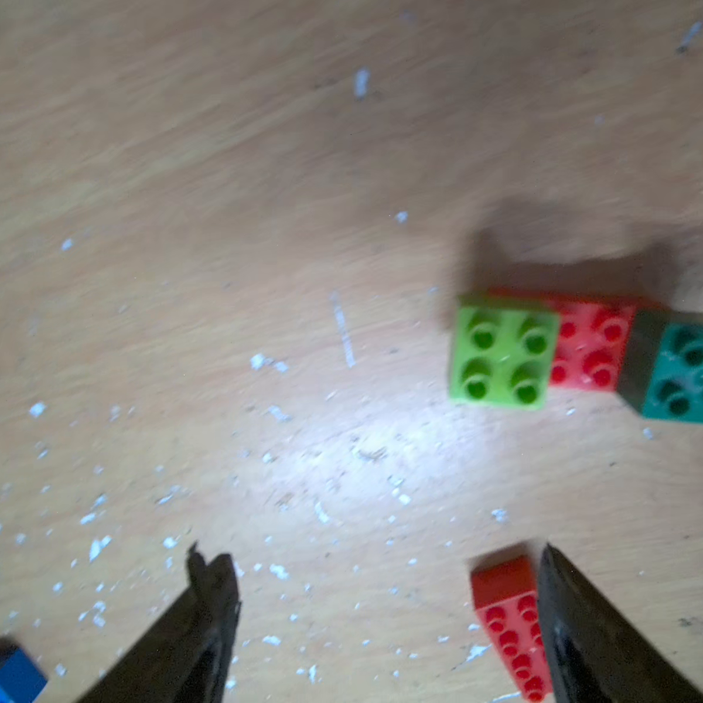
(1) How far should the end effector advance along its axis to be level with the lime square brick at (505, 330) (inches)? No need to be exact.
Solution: ~2 inches
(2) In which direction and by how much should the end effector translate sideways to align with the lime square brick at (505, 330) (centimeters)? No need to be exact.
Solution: Right: 4 centimeters
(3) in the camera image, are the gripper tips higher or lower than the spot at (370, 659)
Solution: Higher
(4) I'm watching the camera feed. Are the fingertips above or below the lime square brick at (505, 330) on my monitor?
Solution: Below
